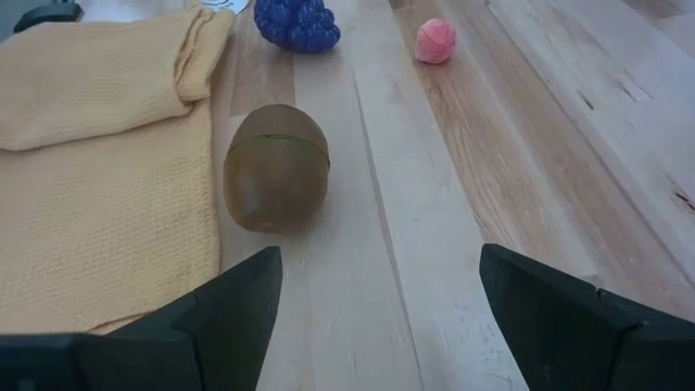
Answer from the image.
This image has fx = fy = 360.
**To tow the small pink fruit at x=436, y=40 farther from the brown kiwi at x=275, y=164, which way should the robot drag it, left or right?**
right

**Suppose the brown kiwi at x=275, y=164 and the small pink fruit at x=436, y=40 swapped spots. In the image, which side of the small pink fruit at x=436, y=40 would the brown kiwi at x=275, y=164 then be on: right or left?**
right

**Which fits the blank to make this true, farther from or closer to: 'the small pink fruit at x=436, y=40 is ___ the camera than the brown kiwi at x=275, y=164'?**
farther from

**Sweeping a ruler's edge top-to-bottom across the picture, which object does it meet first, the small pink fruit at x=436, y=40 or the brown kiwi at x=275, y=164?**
the small pink fruit

